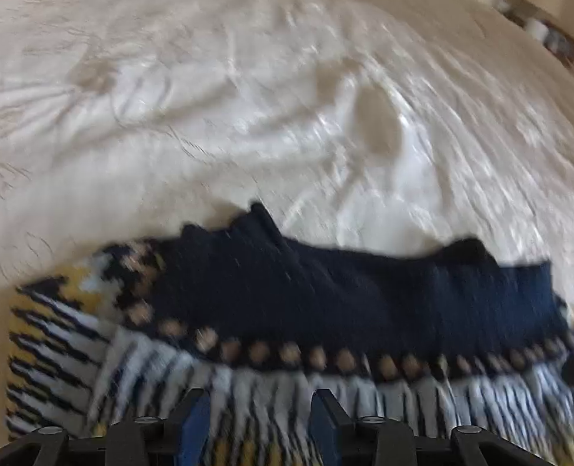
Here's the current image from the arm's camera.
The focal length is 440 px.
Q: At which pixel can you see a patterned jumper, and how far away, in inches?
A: (325, 354), 8.8 inches
